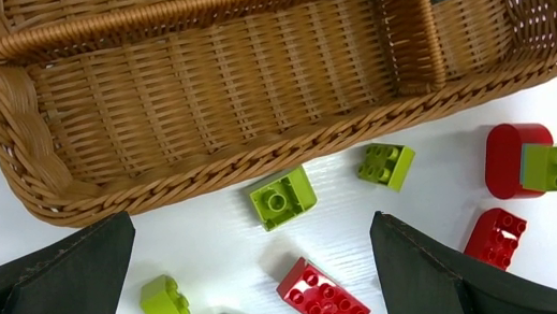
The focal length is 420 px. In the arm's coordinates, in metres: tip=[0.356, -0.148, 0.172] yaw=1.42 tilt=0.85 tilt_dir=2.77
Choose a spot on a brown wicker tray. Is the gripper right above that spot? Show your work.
Brown wicker tray: at (154, 58)
Where the gripper would land: (215, 193)
Error right in the image ≈ -0.034 m
Error up in the image ≈ 0.088 m
Image right, in the arm's axes = (cos(yaw), sin(yaw)) = (cos(1.42), sin(1.42)) = (0.150, 0.989)
Image up, in the arm's axes = (-sin(yaw), cos(yaw)) = (-0.989, 0.150)
Move = error right × image right + error up × image up = -0.034 × (0.150, 0.989) + 0.088 × (-0.989, 0.150) = (-0.092, -0.020) m
Goal = tip + move = (0.356, -0.148) + (-0.092, -0.020) = (0.264, -0.168) m
Distance to move = √((-0.092)² + (-0.020)²) = 0.094 m
Lined up (within 0.02 m)? 0.094 ≥ 0.02, so no
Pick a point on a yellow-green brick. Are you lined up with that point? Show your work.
Yellow-green brick: at (165, 308)
Where the gripper would land: (215, 193)
Error right in the image ≈ -0.030 m
Error up in the image ≈ -0.079 m
Image right, in the arm's axes = (cos(yaw), sin(yaw)) = (cos(1.42), sin(1.42)) = (0.150, 0.989)
Image up, in the arm's axes = (-sin(yaw), cos(yaw)) = (-0.989, 0.150)
Move = error right × image right + error up × image up = -0.030 × (0.150, 0.989) + (-0.079) × (-0.989, 0.150) = (0.074, -0.042) m
Goal = tip + move = (0.356, -0.148) + (0.074, -0.042) = (0.430, -0.190) m
Distance to move = √(0.074² + (-0.042)²) = 0.085 m
Lined up (within 0.02 m)? 0.085 ≥ 0.02, so no
